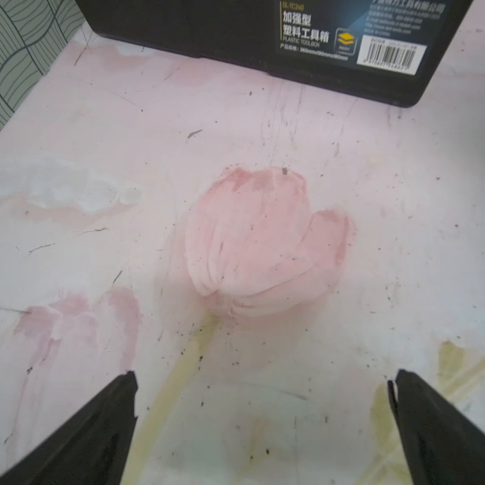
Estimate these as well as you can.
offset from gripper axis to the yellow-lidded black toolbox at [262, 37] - Left by 0.3 cm, then up by 12.2 cm
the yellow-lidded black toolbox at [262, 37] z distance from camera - 21.7 cm
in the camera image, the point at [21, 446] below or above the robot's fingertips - Below
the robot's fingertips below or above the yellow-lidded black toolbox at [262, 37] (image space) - Below
